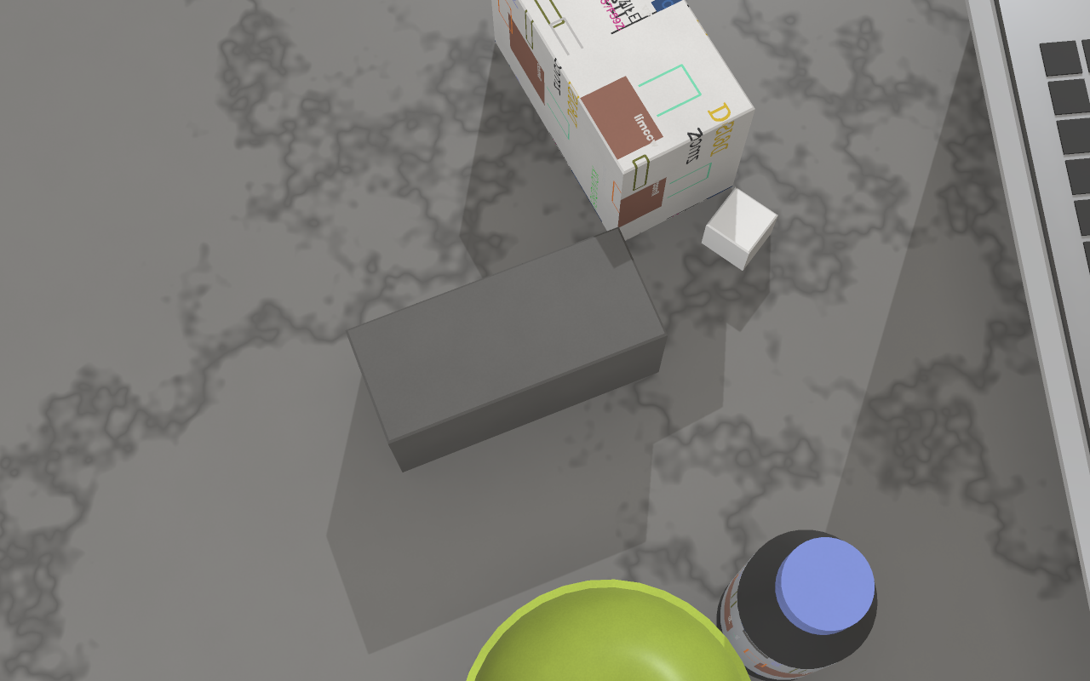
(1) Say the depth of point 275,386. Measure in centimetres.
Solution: about 58.9 cm
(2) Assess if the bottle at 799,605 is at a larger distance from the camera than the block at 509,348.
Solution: no
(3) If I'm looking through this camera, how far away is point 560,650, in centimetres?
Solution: about 54.8 cm
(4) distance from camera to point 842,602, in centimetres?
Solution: about 44.7 cm
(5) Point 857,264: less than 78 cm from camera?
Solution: yes
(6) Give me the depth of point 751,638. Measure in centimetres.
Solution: about 48.6 cm
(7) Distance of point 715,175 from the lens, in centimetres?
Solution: about 59.0 cm
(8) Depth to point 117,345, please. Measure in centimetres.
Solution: about 59.5 cm
